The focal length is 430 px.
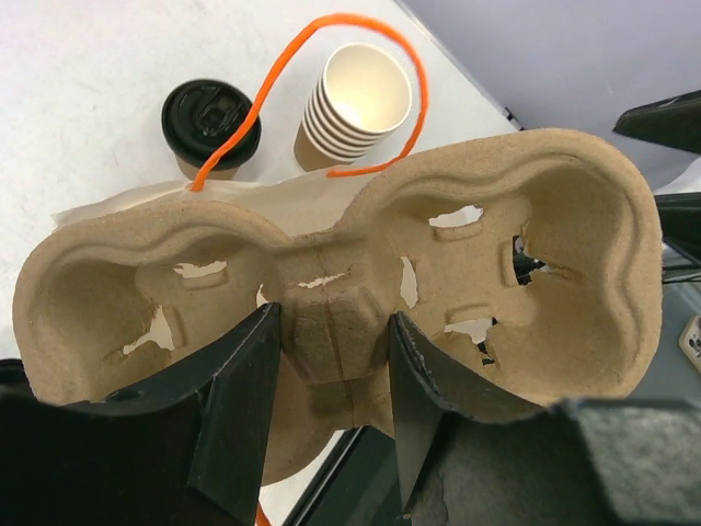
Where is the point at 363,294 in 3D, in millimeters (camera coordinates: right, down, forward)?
(5, 8, 134)

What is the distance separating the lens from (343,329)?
0.447 feet

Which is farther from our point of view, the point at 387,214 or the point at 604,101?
the point at 604,101

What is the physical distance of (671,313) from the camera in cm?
73.3

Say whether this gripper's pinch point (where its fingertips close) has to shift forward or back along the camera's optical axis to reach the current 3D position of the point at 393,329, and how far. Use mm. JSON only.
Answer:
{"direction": "back", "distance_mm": 27}

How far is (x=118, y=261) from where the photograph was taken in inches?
5.40

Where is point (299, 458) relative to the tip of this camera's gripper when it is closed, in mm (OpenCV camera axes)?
(-12, 50, 2)

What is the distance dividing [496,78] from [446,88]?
0.126 meters

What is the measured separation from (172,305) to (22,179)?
14.18 inches

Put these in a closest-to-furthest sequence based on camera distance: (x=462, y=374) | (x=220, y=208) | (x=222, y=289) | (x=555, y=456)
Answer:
1. (x=555, y=456)
2. (x=462, y=374)
3. (x=220, y=208)
4. (x=222, y=289)

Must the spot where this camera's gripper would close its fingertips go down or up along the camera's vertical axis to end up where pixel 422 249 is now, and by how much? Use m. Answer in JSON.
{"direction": "up", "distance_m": 0.024}

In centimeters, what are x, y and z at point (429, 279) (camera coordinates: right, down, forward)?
(3.3, 0.5, 17.4)

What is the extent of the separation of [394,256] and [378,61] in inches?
11.99

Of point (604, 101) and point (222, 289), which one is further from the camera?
point (604, 101)

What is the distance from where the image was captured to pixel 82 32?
454 mm

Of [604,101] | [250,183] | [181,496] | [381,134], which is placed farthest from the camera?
[604,101]

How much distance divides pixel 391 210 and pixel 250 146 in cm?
29.6

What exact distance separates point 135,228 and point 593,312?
0.508 ft

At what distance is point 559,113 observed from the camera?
0.671 m

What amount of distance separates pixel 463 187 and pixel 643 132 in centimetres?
19.0

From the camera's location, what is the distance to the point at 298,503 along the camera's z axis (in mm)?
452

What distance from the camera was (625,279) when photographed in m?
0.137

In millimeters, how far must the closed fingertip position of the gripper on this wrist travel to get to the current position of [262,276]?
31

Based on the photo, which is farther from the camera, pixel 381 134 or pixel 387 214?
pixel 381 134

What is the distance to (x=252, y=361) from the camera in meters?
0.102

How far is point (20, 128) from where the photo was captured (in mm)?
418

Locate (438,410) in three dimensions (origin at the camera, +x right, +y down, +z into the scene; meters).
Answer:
(0.014, 0.022, 0.065)
